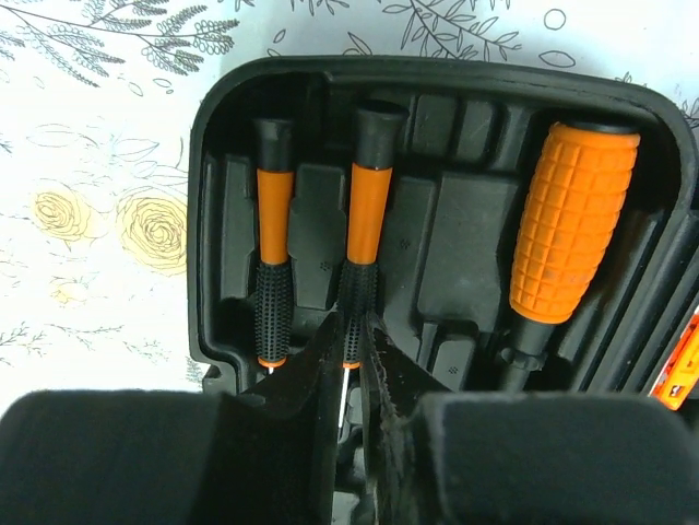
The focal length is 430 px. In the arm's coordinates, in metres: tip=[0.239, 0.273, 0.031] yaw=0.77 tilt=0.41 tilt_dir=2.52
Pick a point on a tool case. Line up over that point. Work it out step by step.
Tool case: at (482, 119)
Going straight down, the gripper lands at: (357, 281)
Error right in the image ≈ 0.039 m
Error up in the image ≈ 0.066 m
Image right, in the arm's axes = (cos(yaw), sin(yaw)) = (cos(0.77), sin(0.77)) = (0.718, 0.696)
Image up, in the arm's axes = (-sin(yaw), cos(yaw)) = (-0.696, 0.718)
Move = error right × image right + error up × image up = 0.039 × (0.718, 0.696) + 0.066 × (-0.696, 0.718) = (-0.018, 0.075) m
Target = tip + move = (0.239, 0.273) + (-0.018, 0.075) = (0.221, 0.348) m
Length of the move = √((-0.018)² + 0.075²) = 0.077 m
Lined up before moving (within 0.02 m)? 0.077 ≥ 0.02, so no
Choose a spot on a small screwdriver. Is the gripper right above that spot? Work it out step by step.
Small screwdriver: at (382, 119)
Going straight down, the gripper lands at: (357, 281)
Error right in the image ≈ 0.009 m
Error up in the image ≈ 0.067 m
Image right, in the arm's axes = (cos(yaw), sin(yaw)) = (cos(0.77), sin(0.77)) = (0.718, 0.696)
Image up, in the arm's axes = (-sin(yaw), cos(yaw)) = (-0.696, 0.718)
Move = error right × image right + error up × image up = 0.009 × (0.718, 0.696) + 0.067 × (-0.696, 0.718) = (-0.040, 0.054) m
Target = tip + move = (0.239, 0.273) + (-0.040, 0.054) = (0.199, 0.327) m
Length of the move = √((-0.040)² + 0.054²) = 0.067 m
Lined up (within 0.02 m)? 0.067 ≥ 0.02, so no
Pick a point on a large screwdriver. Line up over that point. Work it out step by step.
Large screwdriver: at (581, 179)
Going straight down, the gripper lands at: (357, 281)
Error right in the image ≈ 0.064 m
Error up in the image ≈ 0.052 m
Image right, in the arm's axes = (cos(yaw), sin(yaw)) = (cos(0.77), sin(0.77)) = (0.718, 0.696)
Image up, in the arm's axes = (-sin(yaw), cos(yaw)) = (-0.696, 0.718)
Move = error right × image right + error up × image up = 0.064 × (0.718, 0.696) + 0.052 × (-0.696, 0.718) = (0.010, 0.082) m
Target = tip + move = (0.239, 0.273) + (0.010, 0.082) = (0.249, 0.355) m
Length of the move = √(0.010² + 0.082²) = 0.083 m
Lined up before moving (within 0.02 m)? 0.083 ≥ 0.02, so no
